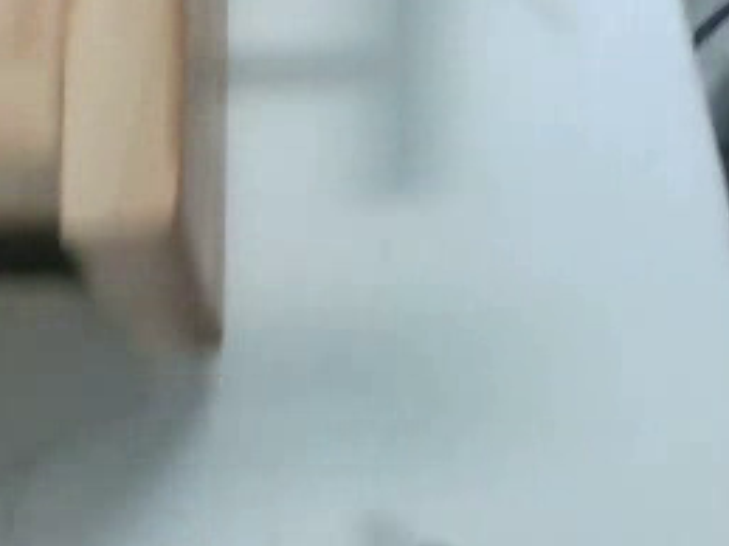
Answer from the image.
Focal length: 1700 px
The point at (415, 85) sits 35 cm from the camera.
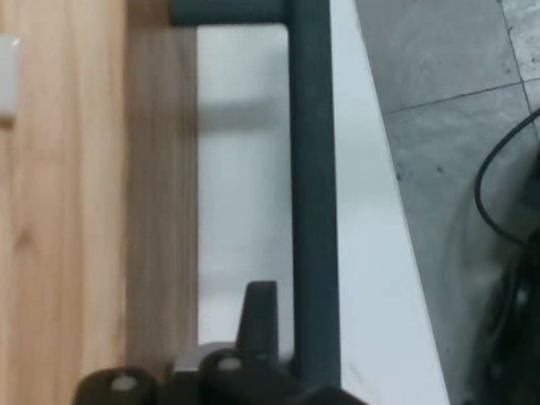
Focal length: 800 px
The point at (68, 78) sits 22 cm from the camera.
